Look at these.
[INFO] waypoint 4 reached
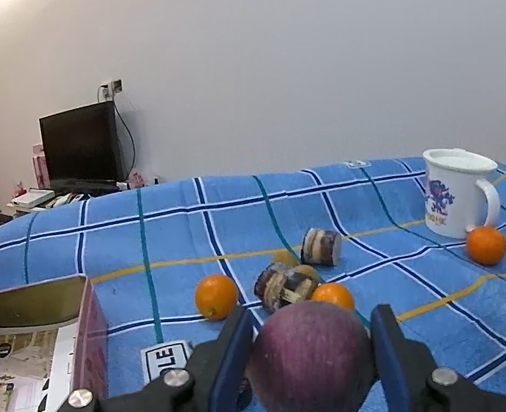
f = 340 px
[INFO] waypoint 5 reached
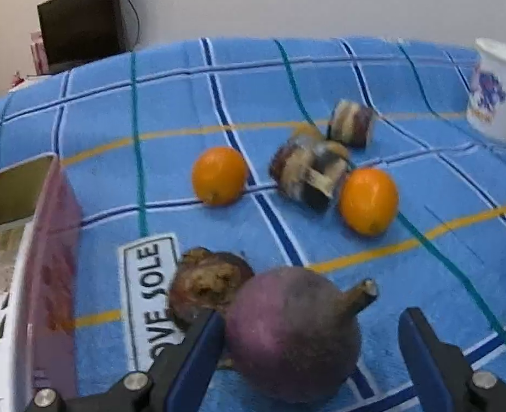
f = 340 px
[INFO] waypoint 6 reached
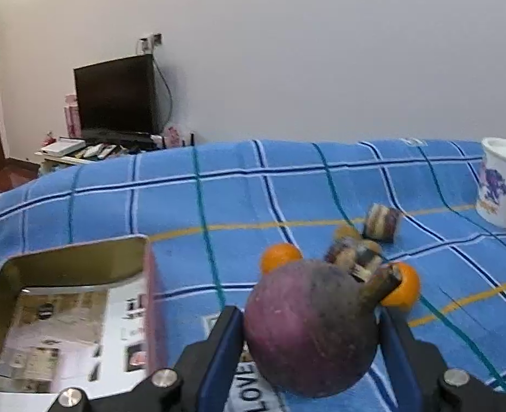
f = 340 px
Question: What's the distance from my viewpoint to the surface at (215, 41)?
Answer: Approximately 146.5 centimetres.

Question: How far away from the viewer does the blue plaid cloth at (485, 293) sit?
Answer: Depth: 22.8 centimetres.

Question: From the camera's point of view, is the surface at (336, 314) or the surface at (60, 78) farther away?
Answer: The farther one is the surface at (60, 78).

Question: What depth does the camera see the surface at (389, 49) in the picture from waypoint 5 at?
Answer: Estimated at 33.9 centimetres.

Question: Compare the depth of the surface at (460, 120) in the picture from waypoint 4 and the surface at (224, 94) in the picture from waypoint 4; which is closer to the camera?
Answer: Looks like the surface at (460, 120) in the picture from waypoint 4.

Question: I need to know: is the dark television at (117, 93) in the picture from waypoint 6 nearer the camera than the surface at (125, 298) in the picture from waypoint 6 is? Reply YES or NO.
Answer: NO

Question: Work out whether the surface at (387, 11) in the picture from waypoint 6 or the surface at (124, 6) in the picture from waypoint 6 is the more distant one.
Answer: The surface at (124, 6) in the picture from waypoint 6 is deeper.

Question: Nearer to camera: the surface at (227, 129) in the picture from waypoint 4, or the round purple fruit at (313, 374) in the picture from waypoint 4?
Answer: Pretty sure it's the round purple fruit at (313, 374) in the picture from waypoint 4.

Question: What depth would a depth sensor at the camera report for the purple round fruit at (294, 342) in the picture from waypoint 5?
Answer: Depth: 9.4 centimetres.

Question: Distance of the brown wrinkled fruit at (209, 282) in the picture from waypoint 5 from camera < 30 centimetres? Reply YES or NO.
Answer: YES

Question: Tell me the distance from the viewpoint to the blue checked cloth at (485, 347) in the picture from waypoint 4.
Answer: 18.3 centimetres, roughly.

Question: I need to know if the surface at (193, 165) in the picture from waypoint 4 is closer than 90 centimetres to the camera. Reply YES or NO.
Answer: NO

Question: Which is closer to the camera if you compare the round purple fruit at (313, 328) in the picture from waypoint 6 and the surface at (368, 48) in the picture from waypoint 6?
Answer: Going with the round purple fruit at (313, 328) in the picture from waypoint 6.

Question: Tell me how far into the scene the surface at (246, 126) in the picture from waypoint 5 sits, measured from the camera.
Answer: That's 28.1 centimetres.

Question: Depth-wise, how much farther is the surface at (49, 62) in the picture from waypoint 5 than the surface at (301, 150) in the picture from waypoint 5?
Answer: Estimated 152.9 centimetres.

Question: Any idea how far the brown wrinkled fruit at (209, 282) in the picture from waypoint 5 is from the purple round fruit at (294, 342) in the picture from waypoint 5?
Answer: Close to 5.4 centimetres.

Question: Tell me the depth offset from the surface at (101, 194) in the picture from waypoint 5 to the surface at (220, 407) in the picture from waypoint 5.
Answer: Close to -11.3 centimetres.

